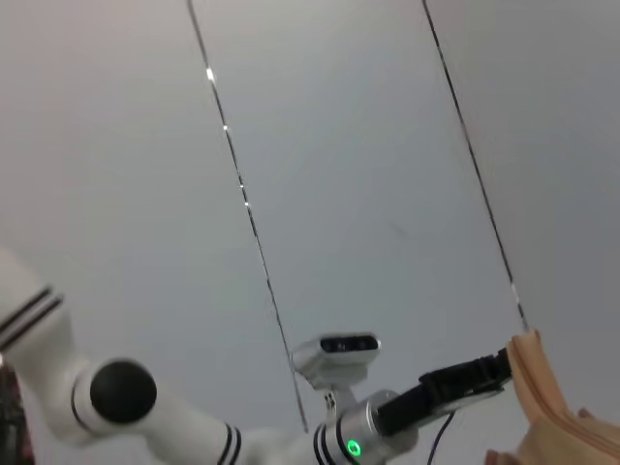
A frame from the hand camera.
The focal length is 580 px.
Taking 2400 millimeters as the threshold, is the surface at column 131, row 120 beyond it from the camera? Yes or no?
No.
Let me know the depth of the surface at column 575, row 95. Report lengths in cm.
The camera sees the surface at column 575, row 95 at a depth of 84.6 centimeters.
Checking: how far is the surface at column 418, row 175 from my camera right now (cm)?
The surface at column 418, row 175 lies at roughly 100.0 centimeters from the camera.
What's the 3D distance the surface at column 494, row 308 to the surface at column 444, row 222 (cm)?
From the surface at column 494, row 308 to the surface at column 444, row 222 it is 16.5 centimeters.
